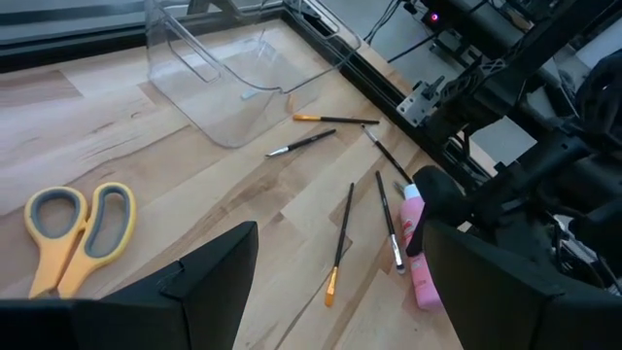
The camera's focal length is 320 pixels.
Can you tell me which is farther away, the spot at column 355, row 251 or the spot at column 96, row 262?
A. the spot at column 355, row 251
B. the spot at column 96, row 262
A.

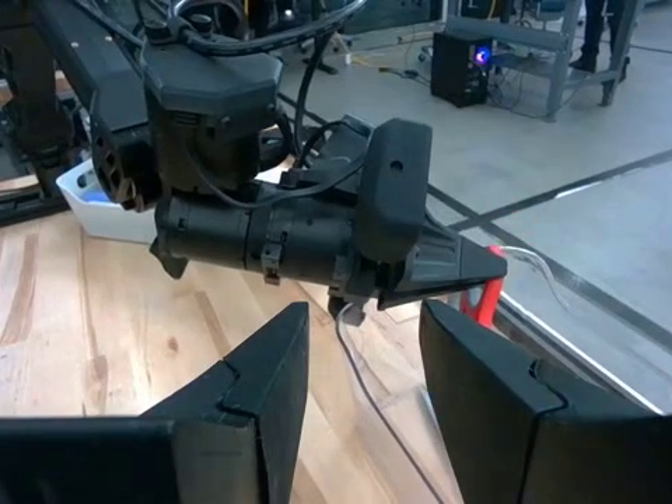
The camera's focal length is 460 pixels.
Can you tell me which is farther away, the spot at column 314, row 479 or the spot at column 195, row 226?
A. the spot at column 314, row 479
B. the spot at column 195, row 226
A.

